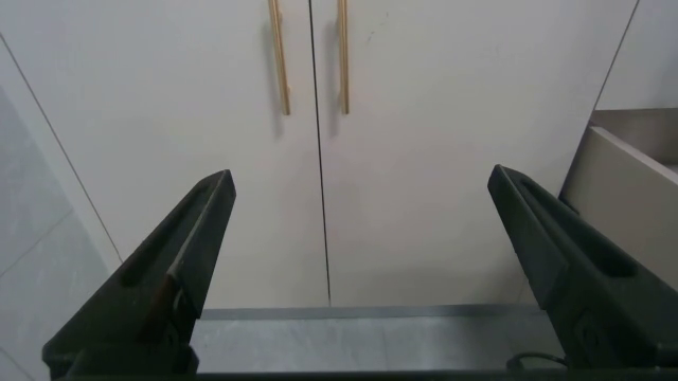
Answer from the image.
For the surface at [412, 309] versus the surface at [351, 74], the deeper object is the surface at [412, 309].
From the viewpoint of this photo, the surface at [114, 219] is 0.575 metres away.
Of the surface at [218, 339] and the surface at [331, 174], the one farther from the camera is the surface at [218, 339].
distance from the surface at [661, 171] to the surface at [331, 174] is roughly 0.407 metres
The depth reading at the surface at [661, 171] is 0.396 metres.
